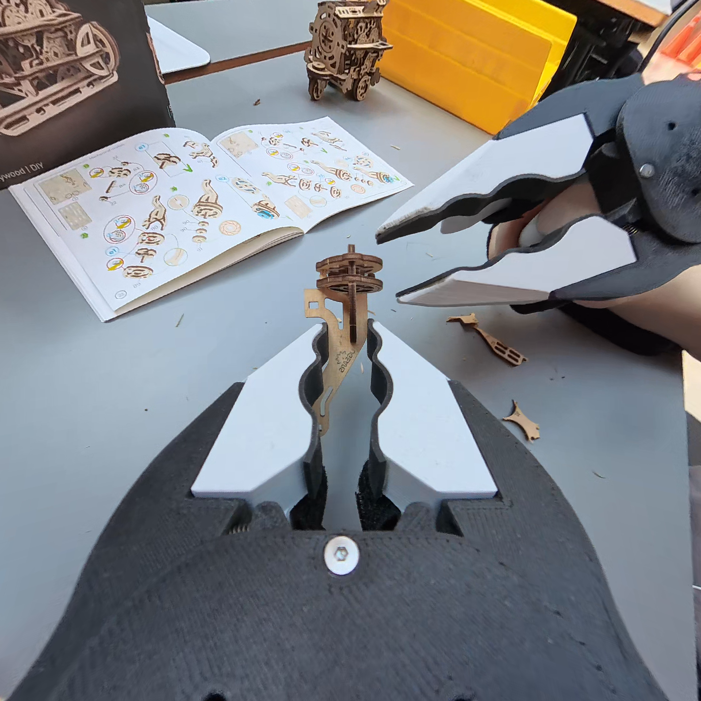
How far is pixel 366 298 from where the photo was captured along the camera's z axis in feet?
0.448

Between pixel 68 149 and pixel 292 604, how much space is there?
325 mm

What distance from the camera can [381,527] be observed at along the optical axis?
0.501ft

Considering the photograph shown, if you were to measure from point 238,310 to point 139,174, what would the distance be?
13.6cm

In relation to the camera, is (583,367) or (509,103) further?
(509,103)

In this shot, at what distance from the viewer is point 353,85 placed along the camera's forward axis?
372mm

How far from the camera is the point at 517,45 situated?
0.343m

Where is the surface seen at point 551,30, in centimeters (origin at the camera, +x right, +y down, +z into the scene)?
(30.8, -49.1, 45.2)

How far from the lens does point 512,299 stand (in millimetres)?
131

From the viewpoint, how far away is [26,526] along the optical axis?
0.125 metres

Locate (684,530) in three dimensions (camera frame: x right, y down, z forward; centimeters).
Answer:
(21.4, 11.6, 18.9)

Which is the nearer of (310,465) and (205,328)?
(310,465)

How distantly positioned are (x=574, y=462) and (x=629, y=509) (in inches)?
1.59

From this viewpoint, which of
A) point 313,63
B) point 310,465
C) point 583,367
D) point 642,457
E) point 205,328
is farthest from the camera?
point 313,63

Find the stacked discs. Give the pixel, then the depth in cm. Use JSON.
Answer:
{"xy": [349, 275], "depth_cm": 12.3}

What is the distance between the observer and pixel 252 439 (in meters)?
0.075

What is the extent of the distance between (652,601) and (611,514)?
4.3 centimetres

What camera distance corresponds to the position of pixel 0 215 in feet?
0.639
